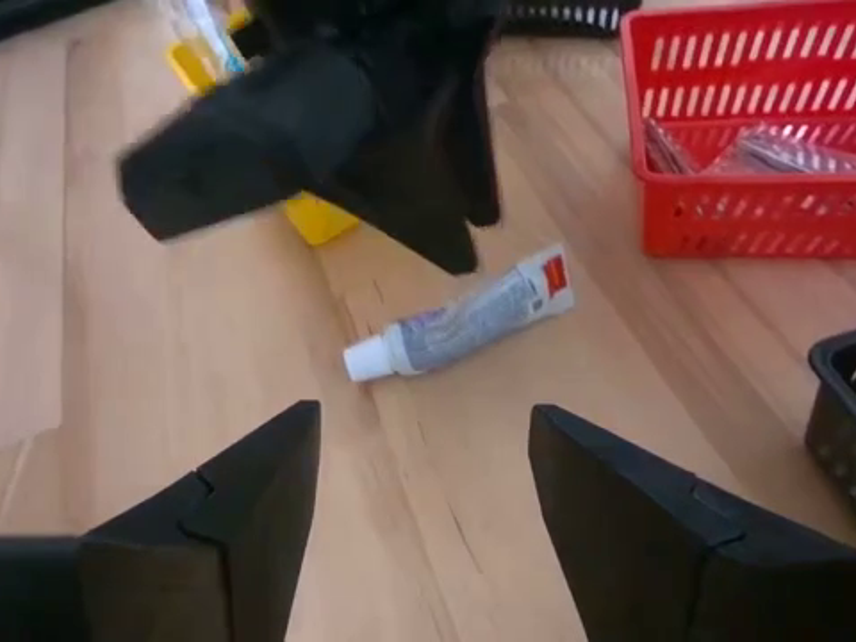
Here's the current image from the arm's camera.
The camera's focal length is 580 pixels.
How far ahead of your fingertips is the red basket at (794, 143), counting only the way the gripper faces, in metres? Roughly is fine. 0.19 m.
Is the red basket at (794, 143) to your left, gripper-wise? No.
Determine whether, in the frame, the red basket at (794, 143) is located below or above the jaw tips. Above.
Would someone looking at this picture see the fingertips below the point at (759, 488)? No.
